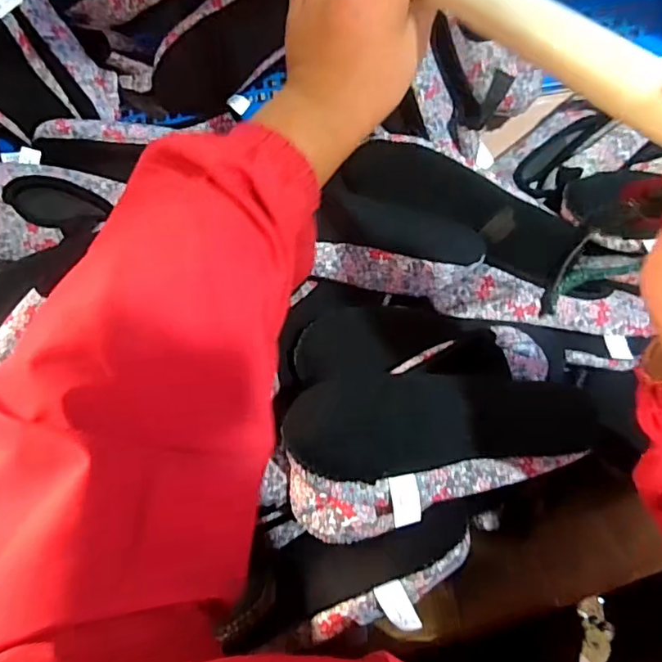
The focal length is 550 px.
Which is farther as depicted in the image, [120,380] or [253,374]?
[253,374]

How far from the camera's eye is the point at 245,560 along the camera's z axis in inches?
10.97

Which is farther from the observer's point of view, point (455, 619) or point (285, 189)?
point (455, 619)

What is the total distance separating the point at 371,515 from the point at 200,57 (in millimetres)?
594

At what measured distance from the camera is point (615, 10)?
708mm

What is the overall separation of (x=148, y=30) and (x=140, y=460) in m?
0.71

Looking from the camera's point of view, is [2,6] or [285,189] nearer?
[285,189]

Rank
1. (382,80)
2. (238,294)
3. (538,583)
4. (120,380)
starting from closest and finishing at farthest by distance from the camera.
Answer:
(120,380), (238,294), (382,80), (538,583)

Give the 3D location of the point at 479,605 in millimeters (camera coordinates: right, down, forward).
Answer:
(126, 232, 465)

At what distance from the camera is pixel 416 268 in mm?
548

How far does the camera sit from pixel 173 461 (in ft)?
0.80

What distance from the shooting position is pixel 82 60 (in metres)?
0.69

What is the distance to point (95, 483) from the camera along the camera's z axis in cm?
21.2

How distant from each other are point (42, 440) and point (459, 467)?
29.7 centimetres

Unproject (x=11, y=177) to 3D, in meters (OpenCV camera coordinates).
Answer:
(-0.333, -0.159, 0.570)

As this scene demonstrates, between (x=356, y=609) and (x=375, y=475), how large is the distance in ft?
0.37

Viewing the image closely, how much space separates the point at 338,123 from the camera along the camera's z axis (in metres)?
0.32

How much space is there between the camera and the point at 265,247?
0.29 m

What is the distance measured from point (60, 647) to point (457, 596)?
0.39 metres

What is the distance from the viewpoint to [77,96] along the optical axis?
2.280ft

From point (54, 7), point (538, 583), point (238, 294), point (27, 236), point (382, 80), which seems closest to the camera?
point (238, 294)

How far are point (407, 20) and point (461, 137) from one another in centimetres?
32.2

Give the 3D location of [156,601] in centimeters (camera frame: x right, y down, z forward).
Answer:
(-6.8, 10.5, 21.0)
